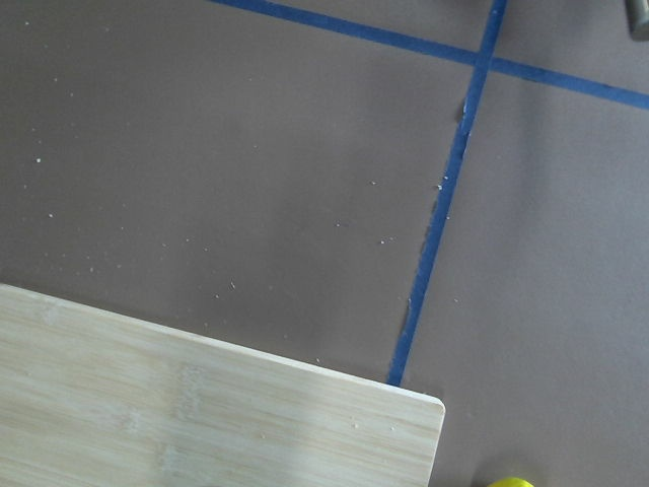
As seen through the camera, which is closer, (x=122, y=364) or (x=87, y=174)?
(x=122, y=364)

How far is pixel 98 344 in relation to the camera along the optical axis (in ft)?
1.084

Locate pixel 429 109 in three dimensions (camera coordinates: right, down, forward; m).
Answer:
(0.075, -0.097, 0.341)

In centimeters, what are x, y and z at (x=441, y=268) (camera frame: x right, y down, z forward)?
(8.3, 1.9, 33.5)

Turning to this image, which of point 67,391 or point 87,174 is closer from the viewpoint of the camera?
point 67,391

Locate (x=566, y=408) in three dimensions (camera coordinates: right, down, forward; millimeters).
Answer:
(168, 116, 328)

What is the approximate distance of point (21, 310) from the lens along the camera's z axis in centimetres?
33.4

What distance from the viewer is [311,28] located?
34.7 centimetres

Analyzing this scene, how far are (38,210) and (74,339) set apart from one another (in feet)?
0.335

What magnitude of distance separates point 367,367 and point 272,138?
0.180 meters

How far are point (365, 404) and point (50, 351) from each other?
22.5 cm

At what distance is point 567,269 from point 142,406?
314mm

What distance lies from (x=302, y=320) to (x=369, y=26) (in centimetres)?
22.0

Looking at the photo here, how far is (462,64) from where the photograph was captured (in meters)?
0.341

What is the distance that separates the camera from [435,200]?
33.8 cm

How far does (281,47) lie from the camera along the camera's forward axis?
34.8cm

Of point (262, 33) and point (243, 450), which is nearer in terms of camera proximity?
point (243, 450)

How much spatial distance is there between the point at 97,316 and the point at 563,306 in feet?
1.080

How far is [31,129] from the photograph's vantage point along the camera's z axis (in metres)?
0.354

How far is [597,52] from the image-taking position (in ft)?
1.105

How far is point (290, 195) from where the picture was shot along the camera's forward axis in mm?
343
